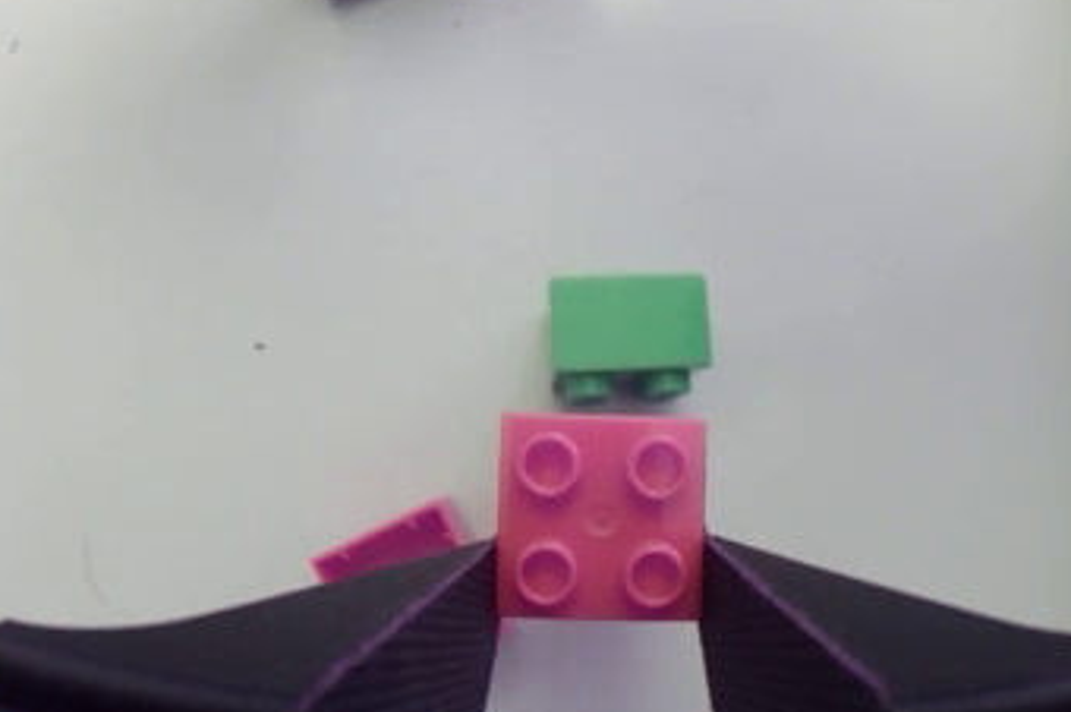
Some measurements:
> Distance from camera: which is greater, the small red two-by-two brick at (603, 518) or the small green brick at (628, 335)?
The small green brick is more distant.
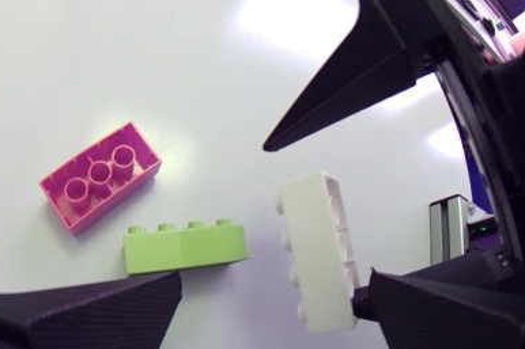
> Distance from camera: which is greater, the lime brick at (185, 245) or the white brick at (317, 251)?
The lime brick is more distant.
